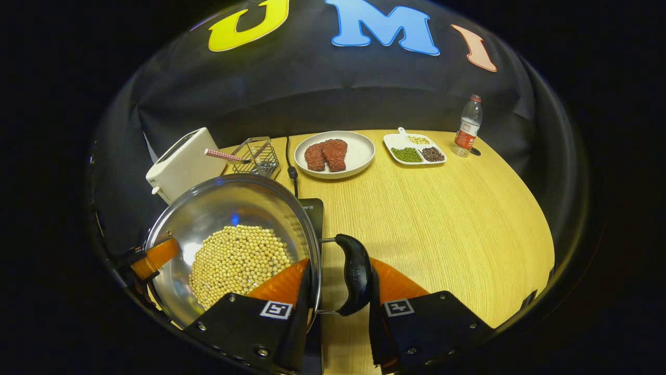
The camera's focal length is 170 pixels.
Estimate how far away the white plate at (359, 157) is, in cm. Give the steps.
True span ≈ 20.7 cm
Opposite edges: (294, 154), (374, 154)
Span in pixels = 374 - 294 = 80 px
Depth = focal length * true span / span in pixels = 170 * 20.7 / 80 = 44.0 cm
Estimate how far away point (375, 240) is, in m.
0.27
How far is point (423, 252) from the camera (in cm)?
23.7
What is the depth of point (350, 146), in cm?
46.0
